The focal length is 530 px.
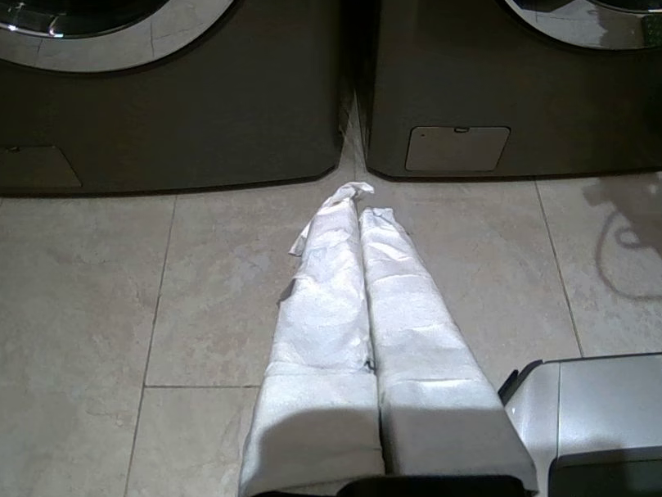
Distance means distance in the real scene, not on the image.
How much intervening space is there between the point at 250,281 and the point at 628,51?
0.672m

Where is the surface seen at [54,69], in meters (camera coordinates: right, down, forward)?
(-0.386, -0.250, 0.717)

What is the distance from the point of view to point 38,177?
36.81 inches

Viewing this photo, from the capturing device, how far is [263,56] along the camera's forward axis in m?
0.749

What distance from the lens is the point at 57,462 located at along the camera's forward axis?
751mm

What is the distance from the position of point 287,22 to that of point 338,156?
0.336 meters

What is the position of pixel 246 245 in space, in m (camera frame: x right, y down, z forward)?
(-0.152, -0.006, 0.944)

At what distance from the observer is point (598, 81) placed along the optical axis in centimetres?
81.2

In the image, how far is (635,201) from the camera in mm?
990

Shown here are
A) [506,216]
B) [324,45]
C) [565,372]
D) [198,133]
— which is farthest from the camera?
[506,216]

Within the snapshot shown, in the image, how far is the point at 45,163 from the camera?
0.900 meters

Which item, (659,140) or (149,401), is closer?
(149,401)

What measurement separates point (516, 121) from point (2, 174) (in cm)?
90.0

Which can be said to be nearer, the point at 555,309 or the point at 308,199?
the point at 555,309

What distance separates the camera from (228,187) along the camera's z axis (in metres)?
1.011

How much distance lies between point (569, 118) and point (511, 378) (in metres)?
0.502

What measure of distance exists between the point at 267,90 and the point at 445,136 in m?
0.309

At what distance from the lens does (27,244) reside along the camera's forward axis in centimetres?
94.6

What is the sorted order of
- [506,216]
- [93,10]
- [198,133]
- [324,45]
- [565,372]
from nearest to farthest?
1. [565,372]
2. [93,10]
3. [324,45]
4. [198,133]
5. [506,216]

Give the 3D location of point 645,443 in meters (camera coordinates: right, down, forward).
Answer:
(0.305, 0.189, 0.525)

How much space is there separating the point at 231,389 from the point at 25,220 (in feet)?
1.732

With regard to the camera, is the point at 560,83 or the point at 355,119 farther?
the point at 355,119

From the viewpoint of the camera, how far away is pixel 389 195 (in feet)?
3.291
